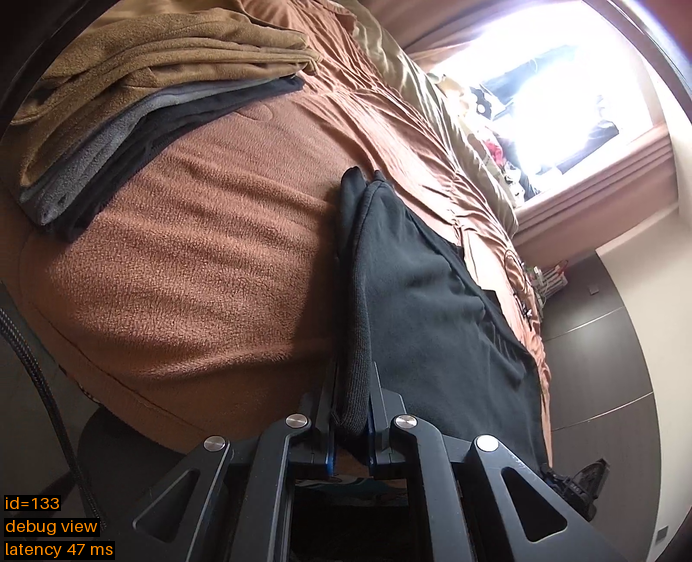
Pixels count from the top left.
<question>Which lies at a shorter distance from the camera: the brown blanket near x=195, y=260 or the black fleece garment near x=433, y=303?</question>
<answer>brown blanket</answer>
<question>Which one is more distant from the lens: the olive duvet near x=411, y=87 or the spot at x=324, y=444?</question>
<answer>olive duvet near x=411, y=87</answer>
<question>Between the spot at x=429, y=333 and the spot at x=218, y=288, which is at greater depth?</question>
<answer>spot at x=429, y=333</answer>
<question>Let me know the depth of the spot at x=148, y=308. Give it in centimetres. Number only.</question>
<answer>9.6</answer>
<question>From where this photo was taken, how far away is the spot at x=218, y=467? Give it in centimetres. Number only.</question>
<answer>5.4</answer>
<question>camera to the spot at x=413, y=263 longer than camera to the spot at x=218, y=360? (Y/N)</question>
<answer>Y</answer>
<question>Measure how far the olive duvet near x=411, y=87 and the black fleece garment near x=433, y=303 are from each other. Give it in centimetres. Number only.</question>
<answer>95.6</answer>
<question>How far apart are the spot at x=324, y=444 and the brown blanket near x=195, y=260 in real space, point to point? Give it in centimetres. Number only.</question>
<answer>10.7</answer>
